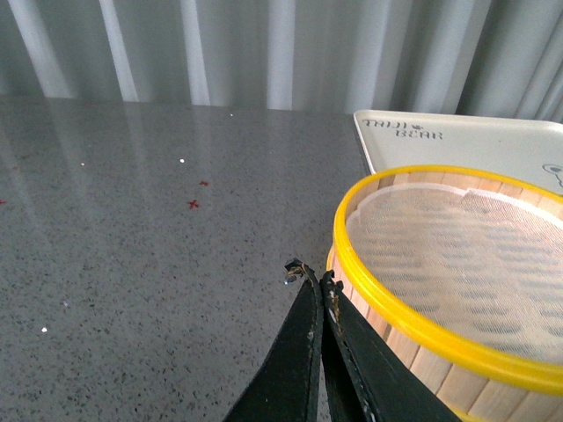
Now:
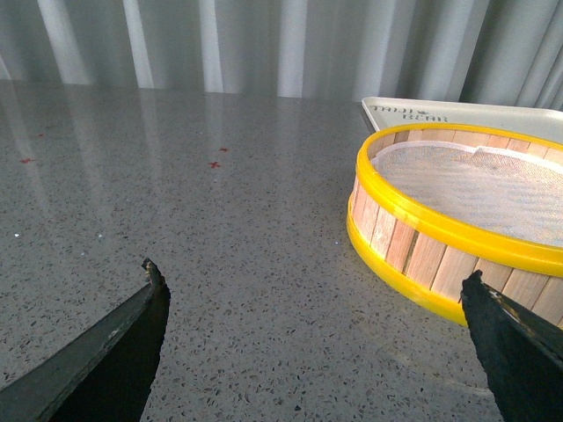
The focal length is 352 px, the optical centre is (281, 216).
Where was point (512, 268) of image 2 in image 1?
[488, 379]
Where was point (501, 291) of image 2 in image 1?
[477, 397]
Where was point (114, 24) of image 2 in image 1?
[94, 36]
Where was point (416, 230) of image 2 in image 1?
[389, 323]
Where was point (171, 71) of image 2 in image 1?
[155, 84]
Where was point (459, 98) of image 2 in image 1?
[457, 107]
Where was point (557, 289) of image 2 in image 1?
[536, 402]
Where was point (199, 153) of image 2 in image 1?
[178, 188]
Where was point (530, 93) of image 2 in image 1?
[530, 104]
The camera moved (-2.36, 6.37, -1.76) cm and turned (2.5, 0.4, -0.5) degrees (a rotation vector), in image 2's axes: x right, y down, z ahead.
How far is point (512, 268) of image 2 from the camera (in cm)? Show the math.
Same point in image 1: (488, 379)
Lens distortion: small
With the camera's turn undone = (488, 379) rotated by (-2.5, -0.4, 0.5) degrees = (488, 399)
Shift in y = 399 - 268 = 131 px
Pixels from centre = 399 - 216 = 183 px
Depth = (focal length * move down - pixels from centre * move ahead) / shift = (352 * 6.37 - 183 * (-1.76)) / 131 = (2242.24 - (-322.08)) / 131 = 2564.32 / 131 = 19.6 cm
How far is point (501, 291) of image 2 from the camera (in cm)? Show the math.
Same point in image 1: (477, 397)
Lens distortion: small
With the camera's turn undone = (477, 397) rotated by (-2.5, -0.4, 0.5) degrees = (477, 418)
Shift in y = 418 - 291 = 127 px
Pixels from centre = 418 - 216 = 202 px
Depth = (focal length * move down - pixels from centre * move ahead) / shift = (352 * 6.37 - 202 * (-1.76)) / 127 = (2242.24 - (-355.52)) / 127 = 2597.76 / 127 = 20.5 cm
